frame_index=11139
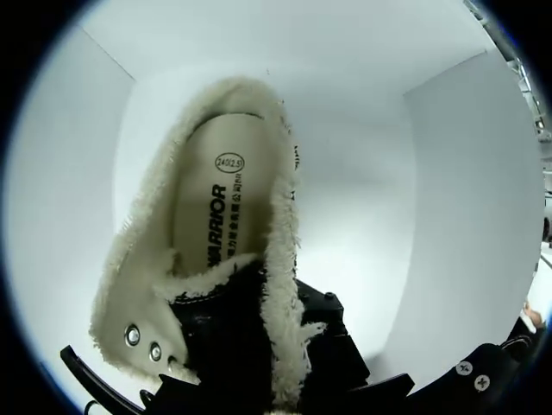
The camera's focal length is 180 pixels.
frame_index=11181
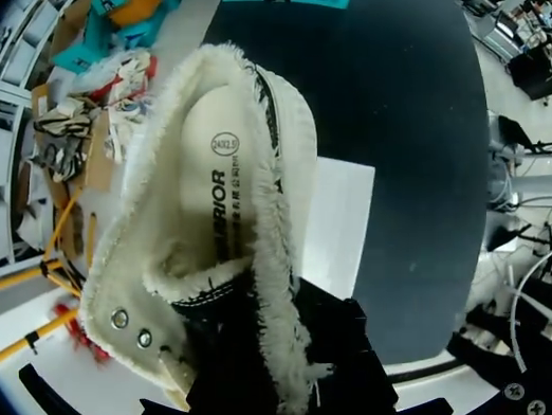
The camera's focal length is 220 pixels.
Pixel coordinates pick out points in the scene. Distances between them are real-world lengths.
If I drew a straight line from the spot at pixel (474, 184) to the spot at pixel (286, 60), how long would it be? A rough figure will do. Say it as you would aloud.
forty-six centimetres
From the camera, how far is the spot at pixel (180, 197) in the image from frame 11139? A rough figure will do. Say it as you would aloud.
nine centimetres
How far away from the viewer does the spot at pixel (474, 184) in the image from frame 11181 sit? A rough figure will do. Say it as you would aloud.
thirty-four centimetres
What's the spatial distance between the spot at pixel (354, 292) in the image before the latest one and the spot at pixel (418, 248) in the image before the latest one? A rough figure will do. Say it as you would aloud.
eight centimetres
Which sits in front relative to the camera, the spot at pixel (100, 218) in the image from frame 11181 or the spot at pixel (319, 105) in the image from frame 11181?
the spot at pixel (319, 105) in the image from frame 11181
